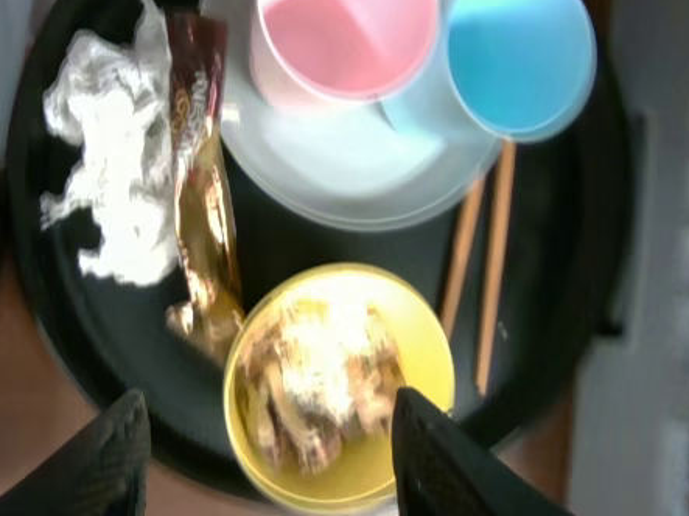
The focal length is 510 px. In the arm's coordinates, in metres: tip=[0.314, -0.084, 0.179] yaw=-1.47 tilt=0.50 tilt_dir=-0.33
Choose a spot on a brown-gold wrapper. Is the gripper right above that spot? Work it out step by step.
Brown-gold wrapper: pixel (206, 319)
Spot straight below the gripper: (202, 302)
Offset right in the image ≈ 0.002 m
Offset up in the image ≈ -0.009 m
Image right, in the arm's axes = (cos(yaw), sin(yaw)) = (cos(-1.47), sin(-1.47)) = (0.101, -0.995)
Image up, in the arm's axes = (-sin(yaw), cos(yaw)) = (0.995, 0.101)
Move = offset right · image right + offset up · image up = 0.002 · (0.101, -0.995) + (-0.009) · (0.995, 0.101) = (-0.009, -0.003) m
New position = tip + move = (0.314, -0.084) + (-0.009, -0.003) = (0.305, -0.087) m
Distance to move = √((-0.009)² + (-0.003)²) = 0.009 m
Lined up (within 0.02 m)? 0.009 < 0.02, so yes
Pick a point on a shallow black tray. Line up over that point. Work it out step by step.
Shallow black tray: pixel (120, 352)
Spot straight below the gripper: (202, 302)
Offset right in the image ≈ -0.042 m
Offset up in the image ≈ -0.029 m
Image right, in the arm's axes = (cos(yaw), sin(yaw)) = (cos(-1.47), sin(-1.47)) = (0.101, -0.995)
Image up, in the arm's axes = (-sin(yaw), cos(yaw)) = (0.995, 0.101)
Move = offset right · image right + offset up · image up = -0.042 · (0.101, -0.995) + (-0.029) · (0.995, 0.101) = (-0.033, 0.039) m
New position = tip + move = (0.314, -0.084) + (-0.033, 0.039) = (0.281, -0.045) m
Distance to move = √((-0.033)² + 0.039²) = 0.051 m
Lined up already (within 0.02 m)? 0.051 ≥ 0.02, so no
